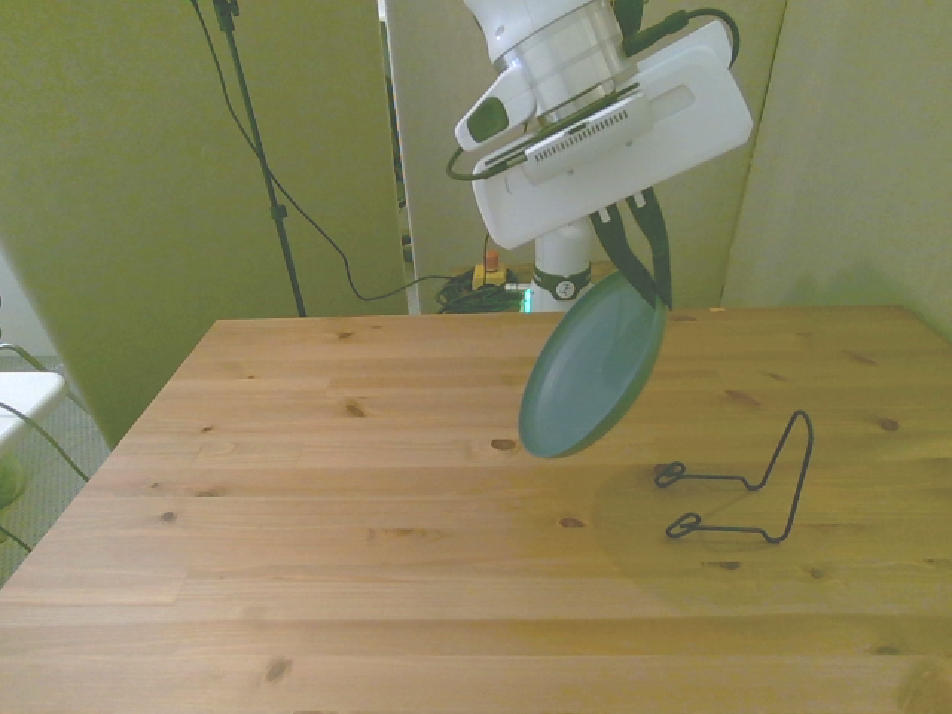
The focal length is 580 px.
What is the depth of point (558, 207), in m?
0.43
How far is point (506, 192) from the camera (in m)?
0.44
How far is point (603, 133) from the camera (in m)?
0.41
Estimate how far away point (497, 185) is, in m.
0.44
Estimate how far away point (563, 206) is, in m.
0.43
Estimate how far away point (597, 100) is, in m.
0.39
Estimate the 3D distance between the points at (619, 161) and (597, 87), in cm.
5.2
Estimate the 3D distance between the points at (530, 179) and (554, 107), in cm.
5.6
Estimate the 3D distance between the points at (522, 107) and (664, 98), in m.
0.10
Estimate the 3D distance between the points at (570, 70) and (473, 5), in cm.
8.2
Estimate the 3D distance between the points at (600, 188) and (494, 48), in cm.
12.0
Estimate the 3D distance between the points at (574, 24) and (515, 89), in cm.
5.3
